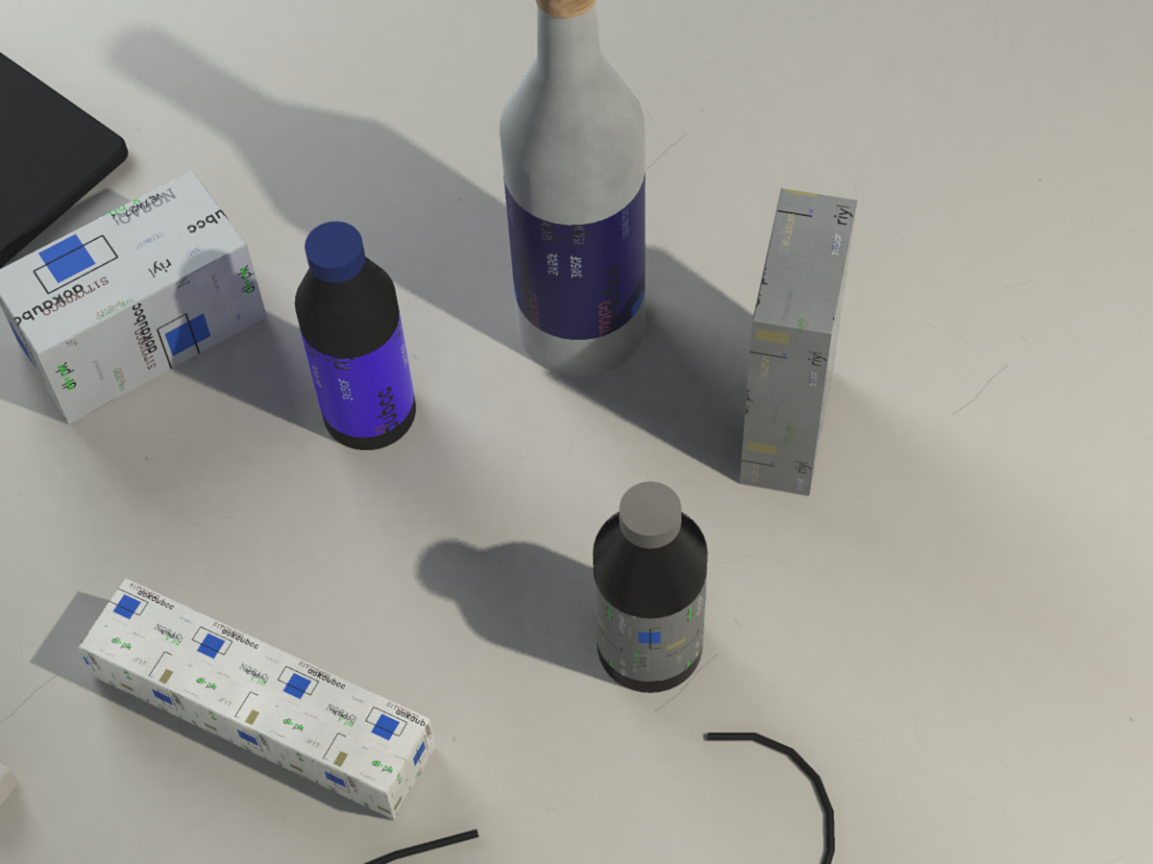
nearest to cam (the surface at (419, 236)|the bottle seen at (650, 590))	bottle seen at (650, 590)
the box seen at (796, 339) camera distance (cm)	105.5
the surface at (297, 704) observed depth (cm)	108.8
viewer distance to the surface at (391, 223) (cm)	129.4
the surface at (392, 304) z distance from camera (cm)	112.1
